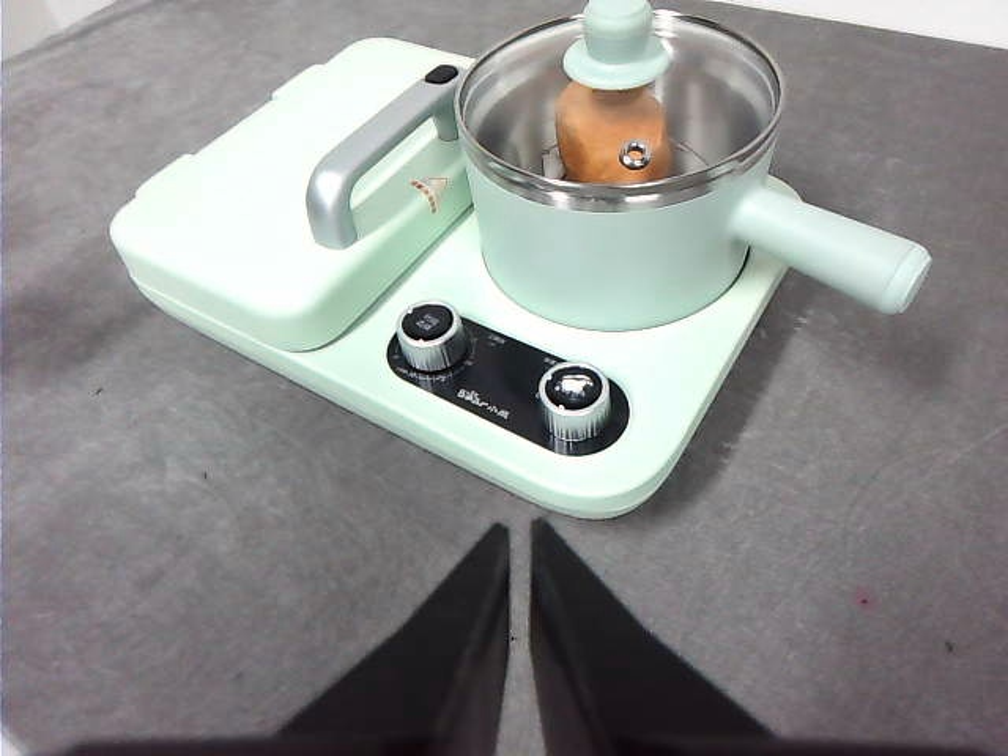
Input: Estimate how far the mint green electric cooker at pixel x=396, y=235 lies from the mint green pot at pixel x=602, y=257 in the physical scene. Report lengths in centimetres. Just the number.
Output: 13
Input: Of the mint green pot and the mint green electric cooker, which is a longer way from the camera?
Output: mint green electric cooker
